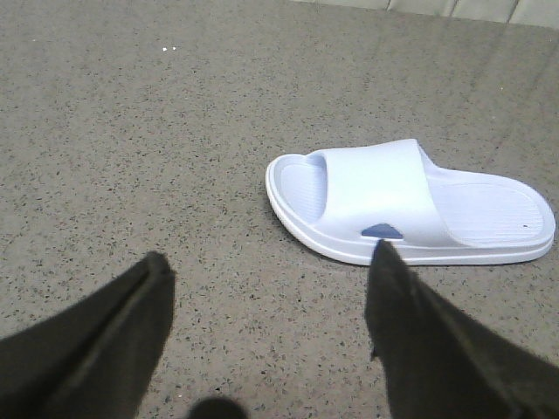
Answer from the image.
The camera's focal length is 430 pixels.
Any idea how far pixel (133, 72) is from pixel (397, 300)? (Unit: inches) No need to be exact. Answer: ~18 inches
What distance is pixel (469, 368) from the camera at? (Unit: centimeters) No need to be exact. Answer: ~7 centimeters
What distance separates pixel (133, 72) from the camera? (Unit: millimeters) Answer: ~487 millimeters
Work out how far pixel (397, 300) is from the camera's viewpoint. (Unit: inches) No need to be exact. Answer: ~4 inches
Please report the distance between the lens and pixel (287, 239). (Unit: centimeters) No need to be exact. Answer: ~34 centimeters
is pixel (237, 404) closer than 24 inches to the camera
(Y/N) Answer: Y
